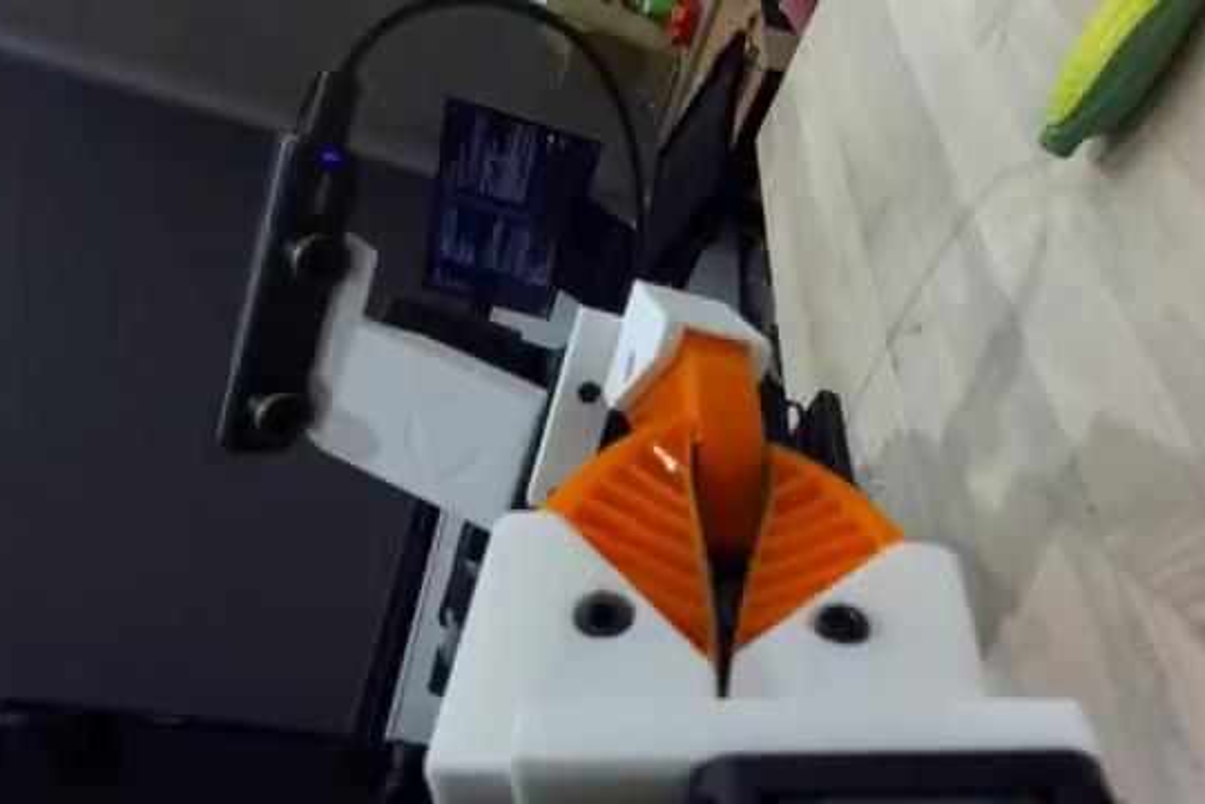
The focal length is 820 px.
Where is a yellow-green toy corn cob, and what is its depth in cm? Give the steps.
Position in the image: (1125, 63)
Opposite edges: (1075, 44), (1151, 92)
Apparent size = sqrt((1151 - 1075)^2 + (92 - 44)^2) = 90 px
Real size ≈ 3.4 cm
Depth = focal length * real size / apparent size = 820 * 3.4 / 90 = 31.0 cm
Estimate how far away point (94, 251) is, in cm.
250.1
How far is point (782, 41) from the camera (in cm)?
107.3
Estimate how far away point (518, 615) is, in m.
0.14
